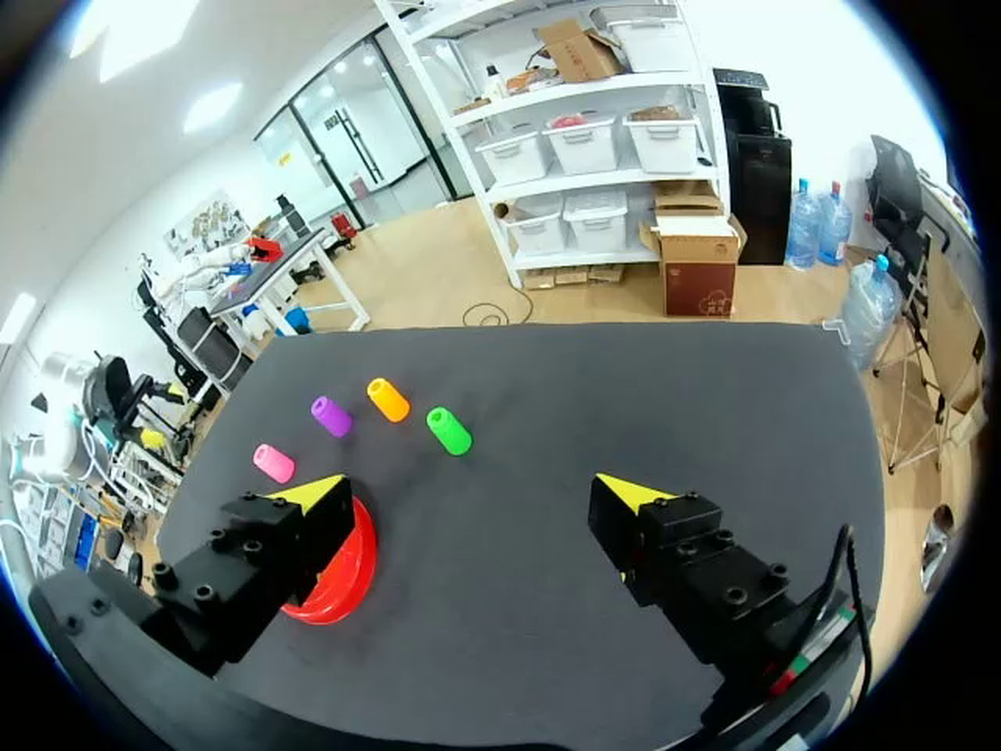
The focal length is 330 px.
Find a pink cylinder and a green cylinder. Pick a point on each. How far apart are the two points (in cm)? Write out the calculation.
Pink cylinder: at (272, 462), depth ≈ 38.6 cm
Green cylinder: at (443, 423), depth ≈ 32.3 cm
Offset across the image ≈ 26.9 cm
Depth offset = 38.6 - 32.3 = 6.3 cm
Straight-line distance = √(offset across the image² + depth offset²) = √(26.9² + 6.3²) = 27.6 cm
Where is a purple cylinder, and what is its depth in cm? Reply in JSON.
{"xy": [329, 413], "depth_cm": 40.3}
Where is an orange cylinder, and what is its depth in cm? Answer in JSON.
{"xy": [383, 395], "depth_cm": 39.2}
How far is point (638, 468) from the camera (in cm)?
26.0
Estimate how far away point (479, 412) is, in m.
0.376
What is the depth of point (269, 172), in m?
3.627
